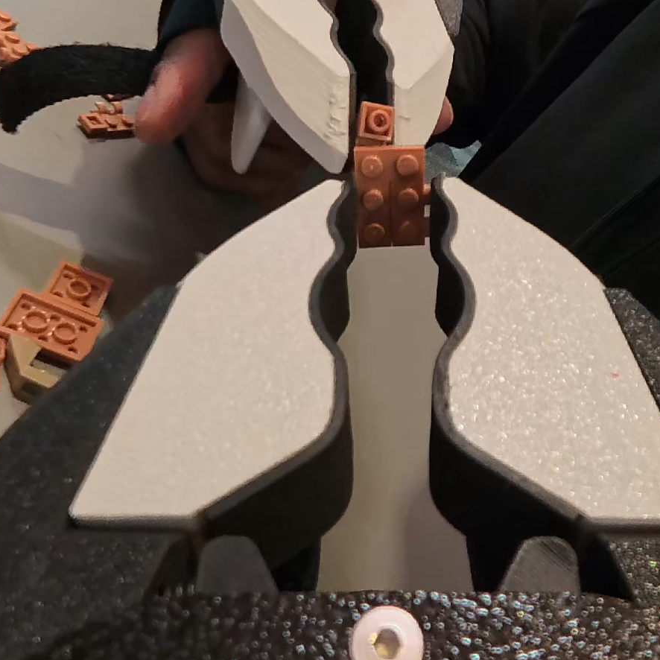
The brown studded plate at (391, 203) lies at roughly 0.135 m from the camera.
The surface at (225, 322) is at a depth of 0.090 m.
The surface at (623, 342) and the brown studded plate at (391, 203) sit about 0.067 m from each other.
The camera is separated from the surface at (363, 89) by 0.160 m.
The depth of the surface at (494, 186) exceeds that of the surface at (623, 342) by 0.283 m.
In the comparison between the surface at (2, 176) and the surface at (474, 330), the closer to the camera is the surface at (474, 330).
